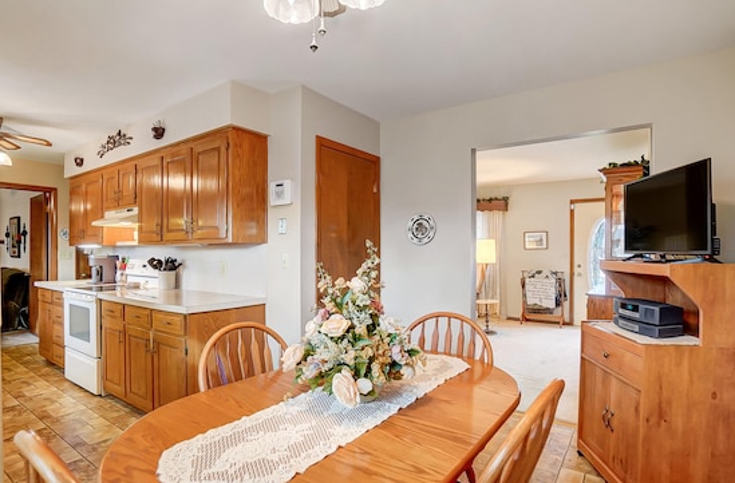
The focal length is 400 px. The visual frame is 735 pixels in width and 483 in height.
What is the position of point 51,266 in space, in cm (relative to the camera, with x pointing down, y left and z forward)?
(32, 396, 507)

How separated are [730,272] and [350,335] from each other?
1722 millimetres

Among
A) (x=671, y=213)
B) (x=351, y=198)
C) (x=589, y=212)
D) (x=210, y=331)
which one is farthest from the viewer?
(x=589, y=212)

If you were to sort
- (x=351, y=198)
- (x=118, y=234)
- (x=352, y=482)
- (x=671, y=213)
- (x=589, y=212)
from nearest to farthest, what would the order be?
(x=352, y=482), (x=671, y=213), (x=351, y=198), (x=118, y=234), (x=589, y=212)

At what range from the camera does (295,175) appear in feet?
9.36

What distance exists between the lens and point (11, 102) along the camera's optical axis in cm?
319

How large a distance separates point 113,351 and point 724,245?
13.8ft

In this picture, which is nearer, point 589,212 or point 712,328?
point 712,328

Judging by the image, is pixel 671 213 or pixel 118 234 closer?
pixel 671 213

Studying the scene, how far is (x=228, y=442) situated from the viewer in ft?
3.38

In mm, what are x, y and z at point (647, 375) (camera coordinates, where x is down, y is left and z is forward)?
(603, -1260, 1756)

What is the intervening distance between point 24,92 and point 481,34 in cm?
325

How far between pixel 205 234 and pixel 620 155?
4.76 m

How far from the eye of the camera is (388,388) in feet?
4.68

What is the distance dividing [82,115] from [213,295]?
1.96 metres

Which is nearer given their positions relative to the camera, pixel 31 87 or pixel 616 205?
pixel 31 87

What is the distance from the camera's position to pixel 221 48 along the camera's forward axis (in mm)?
2337

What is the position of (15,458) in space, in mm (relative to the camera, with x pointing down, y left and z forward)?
(1292, 2093, 2381)

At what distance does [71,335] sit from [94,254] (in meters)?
1.62

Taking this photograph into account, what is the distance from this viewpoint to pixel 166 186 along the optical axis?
339cm

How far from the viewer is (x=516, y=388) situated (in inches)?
56.7

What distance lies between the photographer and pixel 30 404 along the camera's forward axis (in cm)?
315

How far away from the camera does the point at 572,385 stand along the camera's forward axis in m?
3.55
